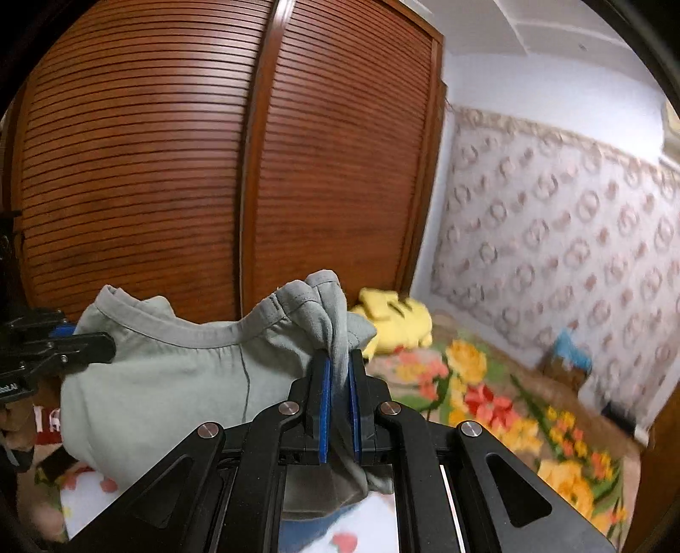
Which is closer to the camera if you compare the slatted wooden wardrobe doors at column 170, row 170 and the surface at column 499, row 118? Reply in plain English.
The slatted wooden wardrobe doors at column 170, row 170 sits closer.
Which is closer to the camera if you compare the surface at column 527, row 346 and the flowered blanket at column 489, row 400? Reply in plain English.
The flowered blanket at column 489, row 400 sits closer.
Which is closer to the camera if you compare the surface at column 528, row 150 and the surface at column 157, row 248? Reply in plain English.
The surface at column 157, row 248 sits closer.
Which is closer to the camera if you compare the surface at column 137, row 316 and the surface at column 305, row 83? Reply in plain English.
The surface at column 137, row 316 sits closer.
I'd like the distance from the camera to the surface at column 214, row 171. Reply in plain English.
Looks like 22.3 inches.
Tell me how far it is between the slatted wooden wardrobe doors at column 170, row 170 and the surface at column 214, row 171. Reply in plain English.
Approximately 4.6 inches.
